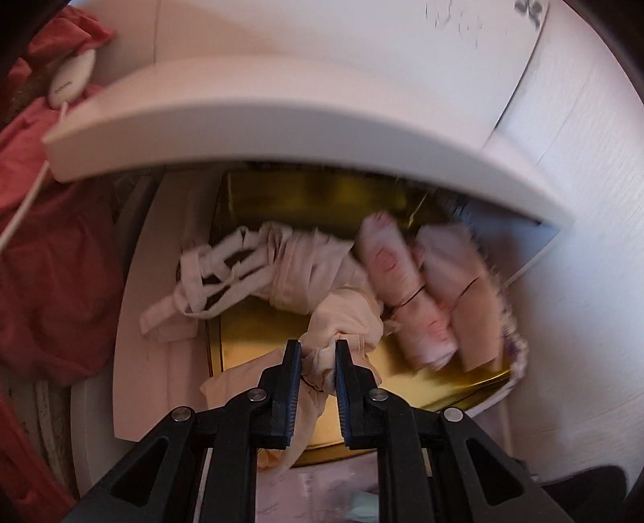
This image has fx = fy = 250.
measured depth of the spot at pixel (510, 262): 331 mm
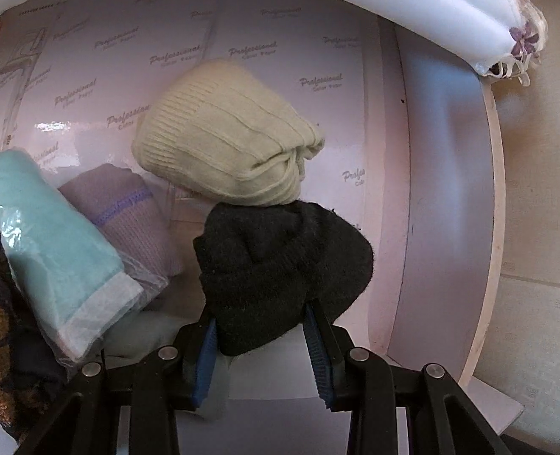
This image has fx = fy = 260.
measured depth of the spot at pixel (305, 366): 155 mm
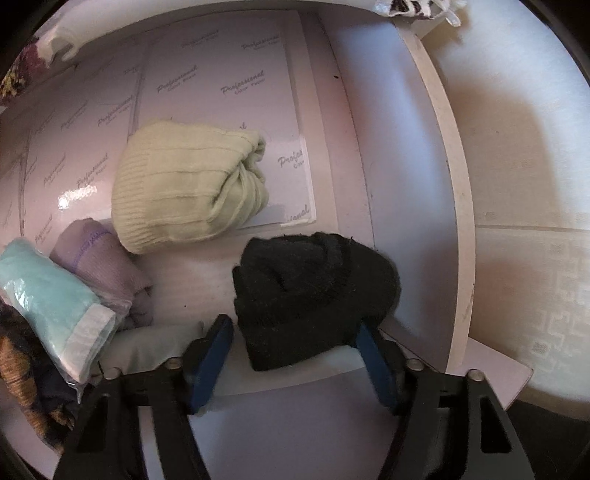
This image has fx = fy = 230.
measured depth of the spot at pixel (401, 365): 73 mm
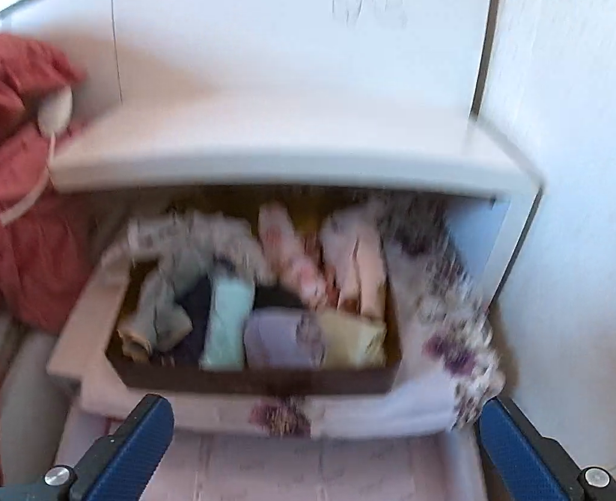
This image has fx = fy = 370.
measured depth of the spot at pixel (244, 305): 394 mm
